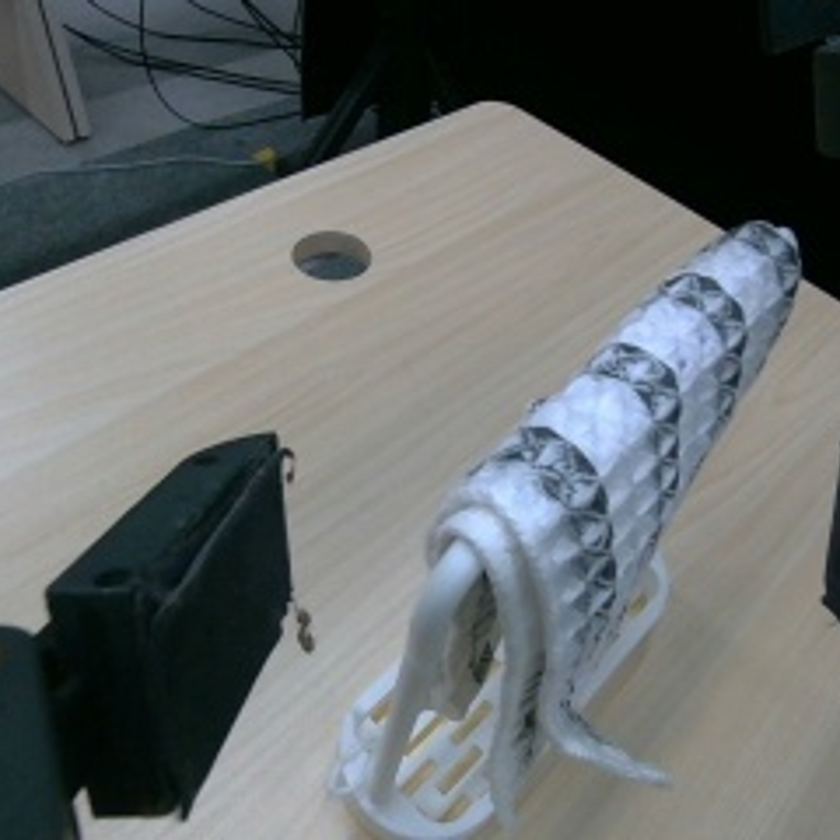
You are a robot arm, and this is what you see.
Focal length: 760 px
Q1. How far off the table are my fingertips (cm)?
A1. 22.3 centimeters.

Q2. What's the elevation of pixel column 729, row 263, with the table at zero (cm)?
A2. 19.6 centimeters.

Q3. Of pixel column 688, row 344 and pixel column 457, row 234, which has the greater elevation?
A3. Pixel column 688, row 344.

